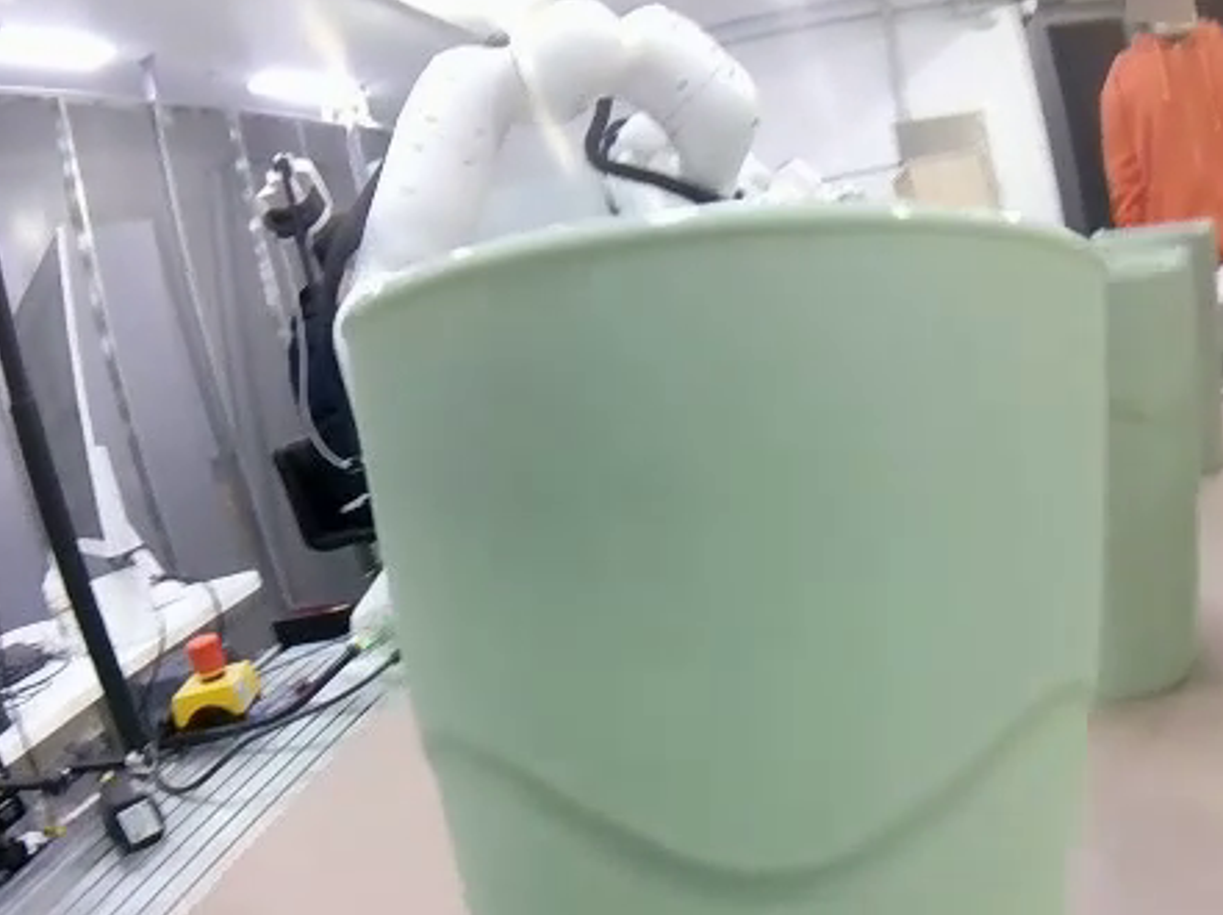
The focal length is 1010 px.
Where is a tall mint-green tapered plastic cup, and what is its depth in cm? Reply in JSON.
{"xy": [739, 483], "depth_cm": 6.5}
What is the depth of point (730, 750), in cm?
7.3
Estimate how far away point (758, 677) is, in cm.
7.0
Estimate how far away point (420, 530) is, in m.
0.077
